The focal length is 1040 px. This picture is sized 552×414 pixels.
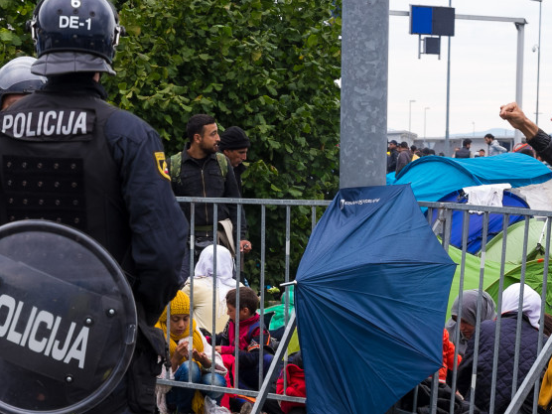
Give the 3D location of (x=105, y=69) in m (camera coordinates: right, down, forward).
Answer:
(-0.55, -0.44, 3.35)

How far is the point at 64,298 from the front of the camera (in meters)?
3.05

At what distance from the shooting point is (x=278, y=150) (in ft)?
30.2

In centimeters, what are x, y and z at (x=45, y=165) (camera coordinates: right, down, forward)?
(-70, -13, 319)

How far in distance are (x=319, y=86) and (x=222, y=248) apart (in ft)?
8.42

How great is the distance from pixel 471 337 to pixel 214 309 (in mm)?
1615

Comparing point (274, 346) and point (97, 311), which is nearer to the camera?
point (97, 311)

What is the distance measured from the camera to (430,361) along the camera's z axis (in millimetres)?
5090

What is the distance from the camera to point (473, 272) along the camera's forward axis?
23.3ft

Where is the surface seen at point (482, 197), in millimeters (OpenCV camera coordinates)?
(2343, -113, 11796)

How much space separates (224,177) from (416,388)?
309cm

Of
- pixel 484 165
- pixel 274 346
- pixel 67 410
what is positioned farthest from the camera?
pixel 484 165

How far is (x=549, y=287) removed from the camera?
7.40 m

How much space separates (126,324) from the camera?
121 inches

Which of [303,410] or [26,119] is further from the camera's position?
[303,410]

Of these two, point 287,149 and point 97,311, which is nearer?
point 97,311

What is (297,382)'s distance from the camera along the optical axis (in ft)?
20.5

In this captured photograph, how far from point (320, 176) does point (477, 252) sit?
1888mm

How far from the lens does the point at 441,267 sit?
515 centimetres

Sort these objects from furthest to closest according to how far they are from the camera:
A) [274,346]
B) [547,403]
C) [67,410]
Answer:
[274,346] → [547,403] → [67,410]

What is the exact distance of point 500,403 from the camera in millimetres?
5320

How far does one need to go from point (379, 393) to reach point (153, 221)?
236cm

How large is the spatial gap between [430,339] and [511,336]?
0.55 meters
